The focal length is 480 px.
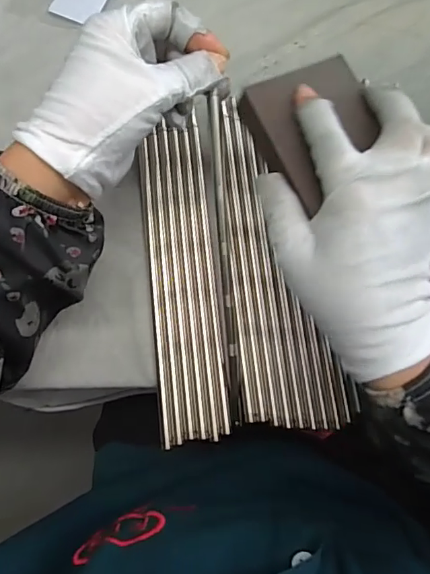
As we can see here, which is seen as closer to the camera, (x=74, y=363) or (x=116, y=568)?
(x=116, y=568)

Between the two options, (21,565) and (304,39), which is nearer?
(21,565)

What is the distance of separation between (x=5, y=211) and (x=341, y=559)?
227 mm

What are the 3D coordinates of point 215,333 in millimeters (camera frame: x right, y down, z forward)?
(0, 28, 336)

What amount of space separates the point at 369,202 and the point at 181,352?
0.555ft

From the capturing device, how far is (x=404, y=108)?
23.6 centimetres

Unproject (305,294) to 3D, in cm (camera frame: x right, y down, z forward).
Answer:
(4.7, 0.1, 24.7)

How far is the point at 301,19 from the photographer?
36.5 centimetres

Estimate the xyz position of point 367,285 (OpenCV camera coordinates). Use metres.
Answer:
(0.073, -0.003, 0.231)

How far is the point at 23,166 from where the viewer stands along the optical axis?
0.728ft

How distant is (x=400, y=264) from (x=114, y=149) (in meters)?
0.15

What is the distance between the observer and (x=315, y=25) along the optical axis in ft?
1.19

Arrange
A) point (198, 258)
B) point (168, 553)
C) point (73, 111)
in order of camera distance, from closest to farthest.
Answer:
point (73, 111), point (168, 553), point (198, 258)

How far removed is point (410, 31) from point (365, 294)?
0.859 feet

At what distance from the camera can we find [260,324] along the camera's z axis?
1.097ft

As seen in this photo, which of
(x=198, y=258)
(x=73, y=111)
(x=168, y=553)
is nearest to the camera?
(x=73, y=111)

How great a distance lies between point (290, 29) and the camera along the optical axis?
1.194 ft

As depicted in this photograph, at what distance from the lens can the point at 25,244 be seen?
0.23m

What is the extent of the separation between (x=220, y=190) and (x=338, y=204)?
130mm

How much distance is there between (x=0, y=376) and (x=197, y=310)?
12.8 cm

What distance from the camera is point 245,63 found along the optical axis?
1.179 feet

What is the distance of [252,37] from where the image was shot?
363 millimetres

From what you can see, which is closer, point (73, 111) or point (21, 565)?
point (73, 111)
